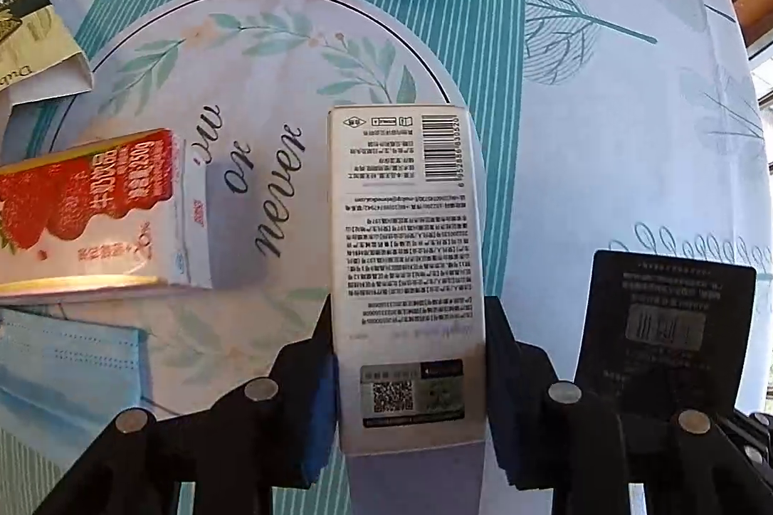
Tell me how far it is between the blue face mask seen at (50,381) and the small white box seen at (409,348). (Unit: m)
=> Around 0.163 metres.
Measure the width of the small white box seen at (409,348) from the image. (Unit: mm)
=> 34 millimetres, roughly.
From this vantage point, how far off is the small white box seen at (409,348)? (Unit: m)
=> About 0.096 metres from the camera.
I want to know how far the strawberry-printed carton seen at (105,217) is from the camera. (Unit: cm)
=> Maybe 11.5 centimetres.
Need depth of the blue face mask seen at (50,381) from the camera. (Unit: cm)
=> Maybe 12.9 centimetres.
